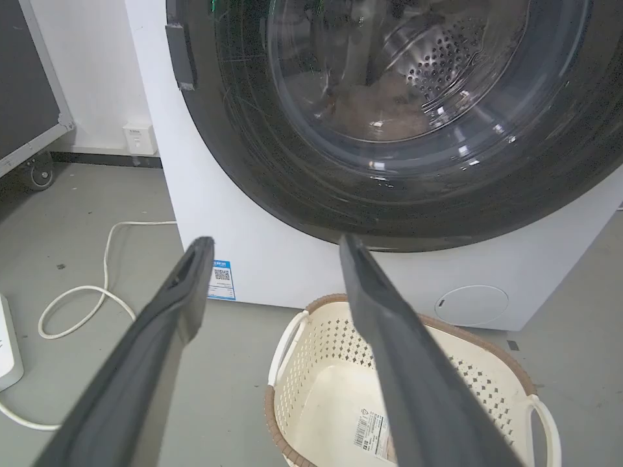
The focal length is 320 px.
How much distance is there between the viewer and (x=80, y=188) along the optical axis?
3.195 ft

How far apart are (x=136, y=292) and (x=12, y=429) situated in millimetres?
299

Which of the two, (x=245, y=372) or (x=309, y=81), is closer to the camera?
(x=309, y=81)

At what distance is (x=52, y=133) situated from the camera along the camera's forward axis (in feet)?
2.997

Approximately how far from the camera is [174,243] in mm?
783

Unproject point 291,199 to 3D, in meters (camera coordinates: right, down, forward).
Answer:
(-0.027, -0.044, 0.414)

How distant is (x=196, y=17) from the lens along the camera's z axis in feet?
0.962

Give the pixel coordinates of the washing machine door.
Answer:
(419, 98)

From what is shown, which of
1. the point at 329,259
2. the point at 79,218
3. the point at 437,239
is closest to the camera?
the point at 437,239

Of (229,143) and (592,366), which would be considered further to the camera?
(592,366)

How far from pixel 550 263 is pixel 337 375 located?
37.4 centimetres

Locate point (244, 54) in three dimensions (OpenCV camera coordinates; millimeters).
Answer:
(-72, -193, 331)

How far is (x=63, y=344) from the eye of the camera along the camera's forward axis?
0.558 meters

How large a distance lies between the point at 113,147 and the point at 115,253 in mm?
510

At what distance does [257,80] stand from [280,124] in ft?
0.185

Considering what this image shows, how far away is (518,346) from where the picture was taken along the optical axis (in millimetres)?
622

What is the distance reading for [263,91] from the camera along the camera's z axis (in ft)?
1.176

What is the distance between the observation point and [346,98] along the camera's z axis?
16.17 inches
